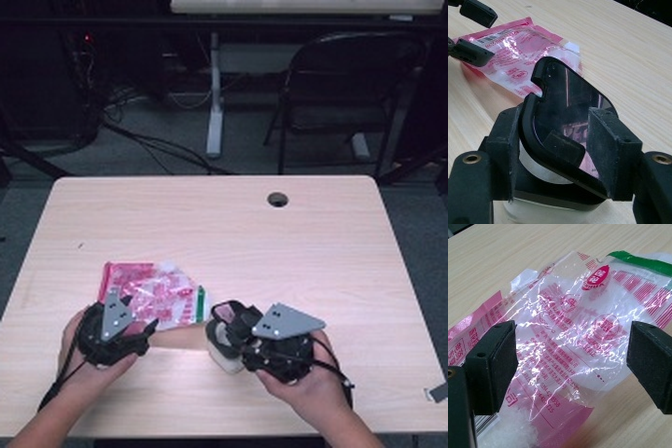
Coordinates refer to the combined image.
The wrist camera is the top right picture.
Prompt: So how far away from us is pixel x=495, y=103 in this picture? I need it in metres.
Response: Roughly 0.266 metres from the viewpoint.

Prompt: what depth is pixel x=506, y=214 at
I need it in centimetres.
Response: Close to 18.4 centimetres.

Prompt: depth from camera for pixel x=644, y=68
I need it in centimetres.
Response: Close to 37.0 centimetres.

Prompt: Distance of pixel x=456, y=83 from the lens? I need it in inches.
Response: 10.9 inches from the camera.

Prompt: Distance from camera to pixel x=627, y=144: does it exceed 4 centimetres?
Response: Yes

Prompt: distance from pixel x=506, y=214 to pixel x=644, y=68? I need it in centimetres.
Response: About 31.0 centimetres apart.

